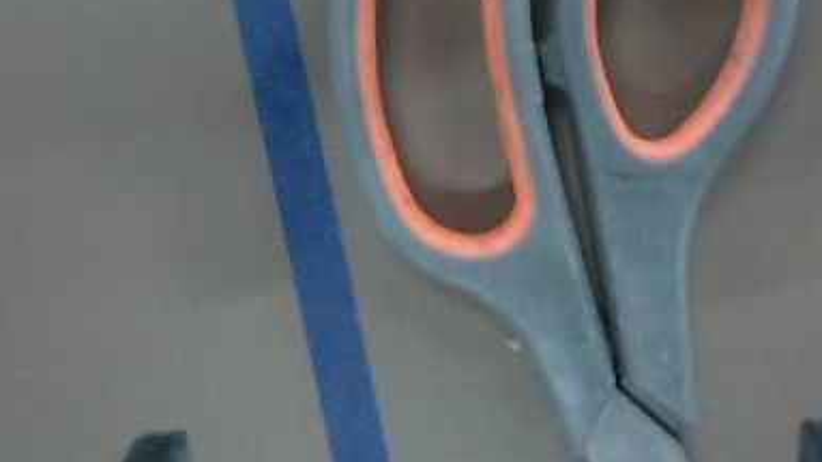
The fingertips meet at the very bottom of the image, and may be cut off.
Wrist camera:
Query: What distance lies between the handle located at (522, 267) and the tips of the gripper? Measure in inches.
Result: 1.2 in
